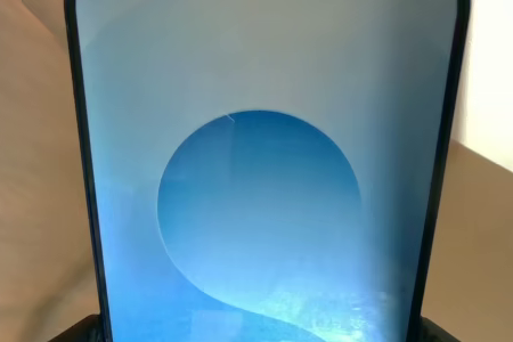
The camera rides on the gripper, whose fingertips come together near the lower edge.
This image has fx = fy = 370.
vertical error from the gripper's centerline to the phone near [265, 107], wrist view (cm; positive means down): -5.7
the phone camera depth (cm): 7.4
